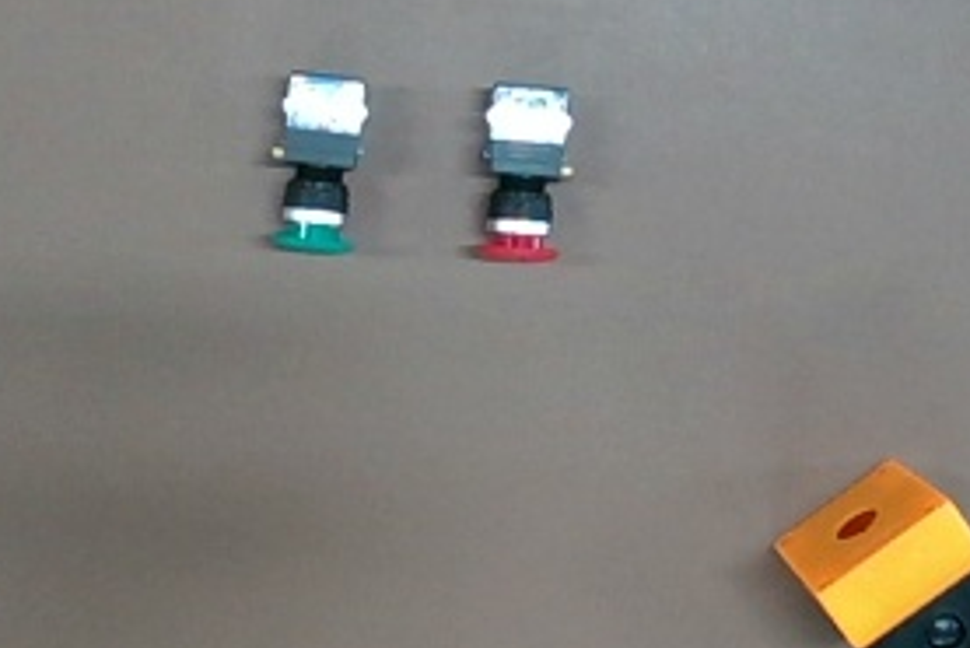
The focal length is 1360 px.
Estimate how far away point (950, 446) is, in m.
0.660
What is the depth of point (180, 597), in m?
0.659
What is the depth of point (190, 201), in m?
0.626
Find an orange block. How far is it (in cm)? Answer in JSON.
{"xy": [887, 544], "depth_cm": 59.2}
